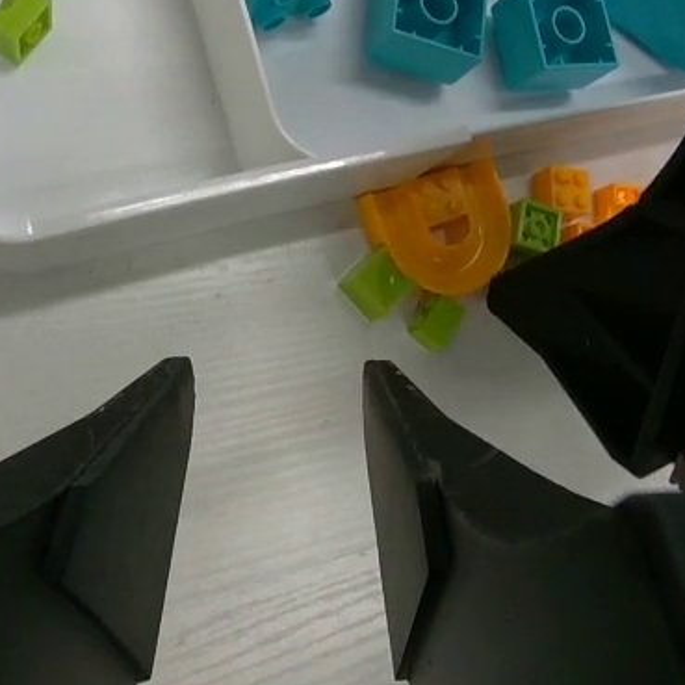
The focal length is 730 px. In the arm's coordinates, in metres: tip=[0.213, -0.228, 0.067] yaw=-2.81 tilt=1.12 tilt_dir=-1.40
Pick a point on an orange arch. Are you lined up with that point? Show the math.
Orange arch: at (439, 229)
Going straight down, the gripper lands at: (226, 394)
Gap right in the picture ~ 0.066 m
Gap up in the picture ~ 0.053 m
Picture right, in the arm's axes = (cos(yaw), sin(yaw)) = (cos(-2.81), sin(-2.81)) = (-0.946, -0.326)
Picture up, in the arm's axes = (-sin(yaw), cos(yaw)) = (0.326, -0.946)
Move = gap right * picture right + gap up * picture up = 0.066 * (-0.946, -0.326) + 0.053 * (0.326, -0.946) = (-0.045, -0.072) m
Goal = tip + move = (0.213, -0.228) + (-0.045, -0.072) = (0.168, -0.300) m
Length of the move = sqrt((-0.045)**2 + (-0.072)**2) = 0.085 m
Lined up (within 0.02 m)? 0.085 >= 0.02, so no
